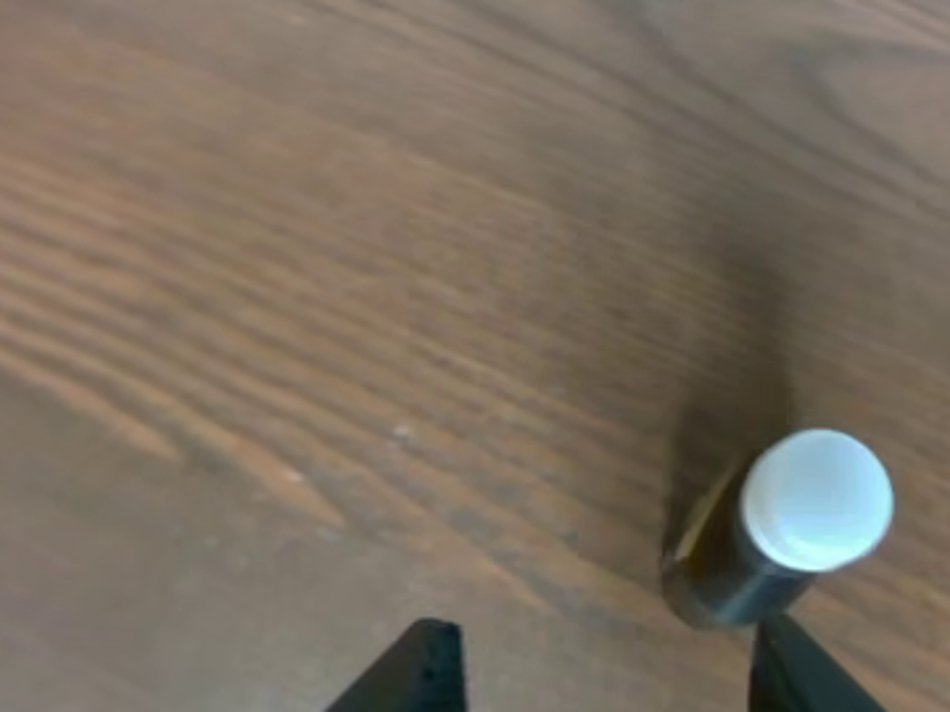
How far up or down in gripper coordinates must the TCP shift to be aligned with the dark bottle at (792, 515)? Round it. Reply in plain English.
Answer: The TCP, moving up or down in the end effector's frame to center on the dark bottle at (792, 515), needs to go 0.04 m down.
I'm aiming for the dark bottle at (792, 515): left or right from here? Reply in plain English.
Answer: Relative to my fingers, the dark bottle at (792, 515) is on my right.
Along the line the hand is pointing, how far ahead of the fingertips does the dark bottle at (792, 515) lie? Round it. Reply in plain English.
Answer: Along where the gripper points, the separation between its tips and the dark bottle at (792, 515) is 0.08 m.
